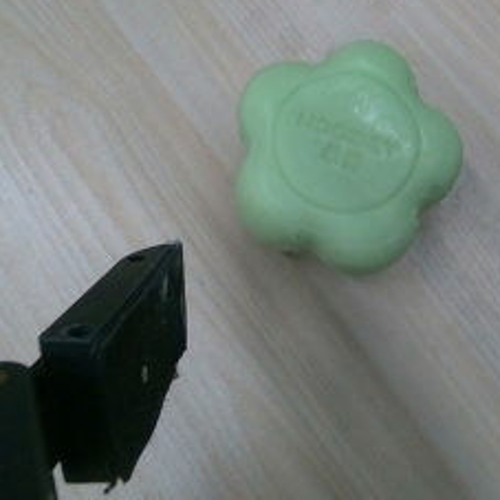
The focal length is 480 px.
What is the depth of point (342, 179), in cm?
12.5
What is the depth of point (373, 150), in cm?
12.6
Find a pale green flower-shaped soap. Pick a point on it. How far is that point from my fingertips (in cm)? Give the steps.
Where the fingertips would meet: pixel (345, 263), depth ≈ 11.2 cm
Pale green flower-shaped soap: pixel (355, 153), depth ≈ 12.6 cm
Forward = object depth - fingertip depth = 12.6 - 11.2 = 1.4 cm
Right of the fingertips ≈ 0.4 cm
Down from the fingertips ≈ -2.8 cm
Straight-line distance = √(forward² + right² + down²) = √(1.4² + 0.4² + (-2.8)²) = 3.2 cm
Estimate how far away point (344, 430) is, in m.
0.15
